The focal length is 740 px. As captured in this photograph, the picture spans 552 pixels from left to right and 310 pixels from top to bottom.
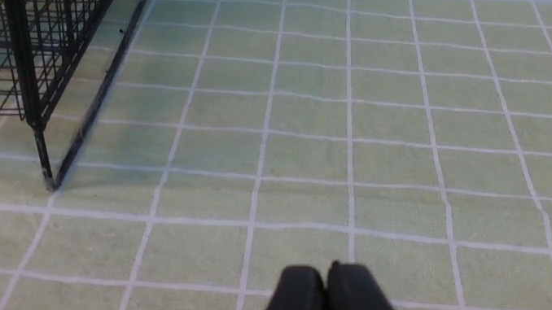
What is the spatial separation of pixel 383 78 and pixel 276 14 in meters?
0.110

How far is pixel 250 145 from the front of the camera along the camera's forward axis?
42.7cm

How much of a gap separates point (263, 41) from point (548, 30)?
21.7 centimetres

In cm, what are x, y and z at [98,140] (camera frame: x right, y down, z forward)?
(-10.1, -0.8, 42.3)

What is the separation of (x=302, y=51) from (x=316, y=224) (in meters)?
0.170

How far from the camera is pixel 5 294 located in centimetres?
33.4

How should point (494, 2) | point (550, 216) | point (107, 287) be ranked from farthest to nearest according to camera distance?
point (494, 2)
point (550, 216)
point (107, 287)

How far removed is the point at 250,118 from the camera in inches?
17.59

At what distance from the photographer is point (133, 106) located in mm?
450

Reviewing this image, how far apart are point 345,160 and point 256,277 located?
4.03 inches

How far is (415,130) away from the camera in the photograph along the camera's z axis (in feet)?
1.462

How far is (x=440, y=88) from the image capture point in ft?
1.584

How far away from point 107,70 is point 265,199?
15.5 cm

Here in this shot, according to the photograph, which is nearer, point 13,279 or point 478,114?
point 13,279

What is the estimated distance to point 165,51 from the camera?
502 millimetres

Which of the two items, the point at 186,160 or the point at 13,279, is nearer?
the point at 13,279

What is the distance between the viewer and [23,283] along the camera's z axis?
0.340 meters

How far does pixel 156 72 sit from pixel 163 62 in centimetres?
1.2

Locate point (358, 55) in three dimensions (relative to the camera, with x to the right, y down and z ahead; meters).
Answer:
(0.058, -0.069, 0.510)

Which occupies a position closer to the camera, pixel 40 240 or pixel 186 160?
pixel 40 240

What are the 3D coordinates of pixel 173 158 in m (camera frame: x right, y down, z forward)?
(-0.057, 0.002, 0.414)

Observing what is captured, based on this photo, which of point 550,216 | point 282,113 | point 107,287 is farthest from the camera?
point 282,113

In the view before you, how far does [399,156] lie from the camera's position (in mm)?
425
